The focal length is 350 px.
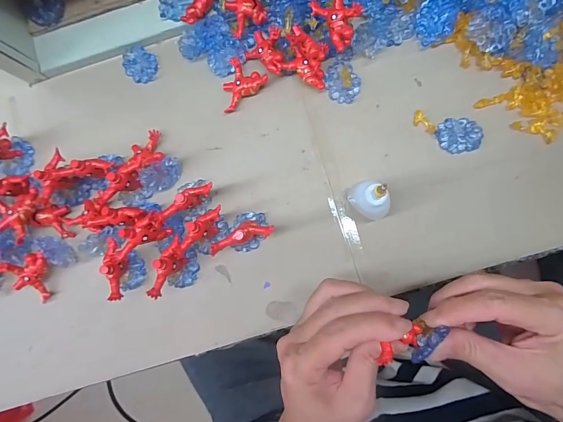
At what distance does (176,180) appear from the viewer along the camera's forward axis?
329mm

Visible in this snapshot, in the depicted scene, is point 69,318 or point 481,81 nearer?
point 481,81

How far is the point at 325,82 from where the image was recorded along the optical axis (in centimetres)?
31.6

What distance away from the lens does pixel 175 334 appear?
1.019 feet

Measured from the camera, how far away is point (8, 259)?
32.4 cm

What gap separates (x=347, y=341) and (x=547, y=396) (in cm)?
12.1

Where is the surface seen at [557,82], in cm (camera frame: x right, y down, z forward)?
(23.1, -10.7, 28.0)

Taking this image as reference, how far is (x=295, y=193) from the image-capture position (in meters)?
0.314

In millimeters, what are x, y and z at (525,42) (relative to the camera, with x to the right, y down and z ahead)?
(199, -138, 273)

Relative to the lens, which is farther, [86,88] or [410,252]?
[86,88]

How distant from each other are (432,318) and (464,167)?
0.148 m

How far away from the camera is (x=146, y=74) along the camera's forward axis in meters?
0.340

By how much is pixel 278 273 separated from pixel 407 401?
0.197 m

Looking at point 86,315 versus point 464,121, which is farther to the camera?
point 86,315

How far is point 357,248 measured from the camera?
0.305 m

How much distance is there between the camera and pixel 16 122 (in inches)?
14.16

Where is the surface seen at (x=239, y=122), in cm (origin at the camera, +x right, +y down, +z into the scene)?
(-3.8, -8.2, 32.8)

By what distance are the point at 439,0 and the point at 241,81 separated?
0.184 m

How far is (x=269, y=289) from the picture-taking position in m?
0.314

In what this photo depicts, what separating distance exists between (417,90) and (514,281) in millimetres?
177

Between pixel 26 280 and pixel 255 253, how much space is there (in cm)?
20.1
